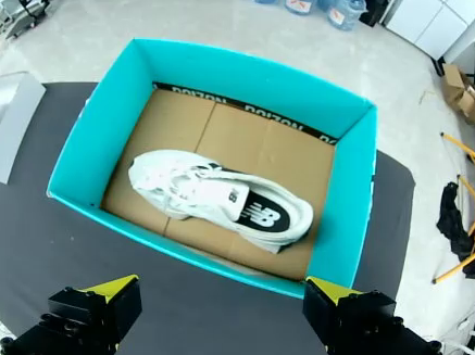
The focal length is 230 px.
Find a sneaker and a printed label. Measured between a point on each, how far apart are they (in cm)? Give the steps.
Sneaker: pixel (184, 185), depth ≈ 31.2 cm
Printed label: pixel (304, 9), depth ≈ 135.8 cm
Difference across the image ≈ 175.6 cm
Depth difference = 135.8 − 31.2 = 104.6 cm
Distance = √(difference across the image² + depth difference²) = √(175.6² + 104.6²) = 204.4 cm
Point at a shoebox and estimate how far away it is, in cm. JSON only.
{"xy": [259, 116], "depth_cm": 42.0}
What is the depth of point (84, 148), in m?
0.294
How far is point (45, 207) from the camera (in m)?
0.397
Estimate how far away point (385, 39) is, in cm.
146.3
